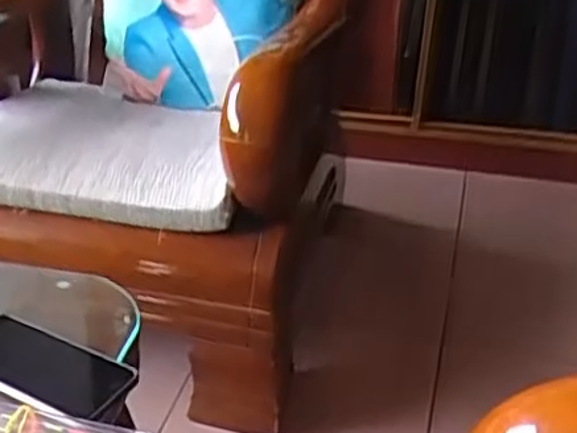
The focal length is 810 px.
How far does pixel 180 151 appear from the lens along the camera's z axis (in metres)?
1.51

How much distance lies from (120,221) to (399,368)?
2.070ft

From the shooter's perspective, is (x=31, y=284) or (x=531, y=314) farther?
(x=531, y=314)

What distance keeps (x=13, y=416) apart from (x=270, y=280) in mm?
637

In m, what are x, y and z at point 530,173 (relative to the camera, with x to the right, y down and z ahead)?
(0.567, -0.098, 2.022)

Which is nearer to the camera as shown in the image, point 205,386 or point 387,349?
point 205,386

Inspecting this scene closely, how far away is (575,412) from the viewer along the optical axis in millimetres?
533

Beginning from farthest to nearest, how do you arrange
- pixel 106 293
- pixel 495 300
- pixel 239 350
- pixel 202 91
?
1. pixel 495 300
2. pixel 202 91
3. pixel 239 350
4. pixel 106 293

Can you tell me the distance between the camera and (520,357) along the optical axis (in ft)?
5.25

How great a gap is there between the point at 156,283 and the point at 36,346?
0.52 meters

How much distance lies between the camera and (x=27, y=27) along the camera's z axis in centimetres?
161.4

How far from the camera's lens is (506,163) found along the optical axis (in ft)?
6.63

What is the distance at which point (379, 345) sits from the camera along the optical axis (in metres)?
1.50

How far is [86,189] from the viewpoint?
1166 millimetres

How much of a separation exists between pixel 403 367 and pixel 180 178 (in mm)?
611

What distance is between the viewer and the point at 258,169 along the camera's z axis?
1125 mm

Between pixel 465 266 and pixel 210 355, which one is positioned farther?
pixel 465 266

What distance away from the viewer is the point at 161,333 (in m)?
1.25

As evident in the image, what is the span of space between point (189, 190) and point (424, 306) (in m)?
0.60

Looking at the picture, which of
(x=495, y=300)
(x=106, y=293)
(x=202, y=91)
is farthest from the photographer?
(x=495, y=300)

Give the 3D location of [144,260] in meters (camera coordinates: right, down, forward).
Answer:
(-0.220, 0.067, 1.217)

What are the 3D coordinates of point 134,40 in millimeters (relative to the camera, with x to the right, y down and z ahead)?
(-292, -332, 1525)

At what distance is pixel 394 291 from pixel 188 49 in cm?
59.6
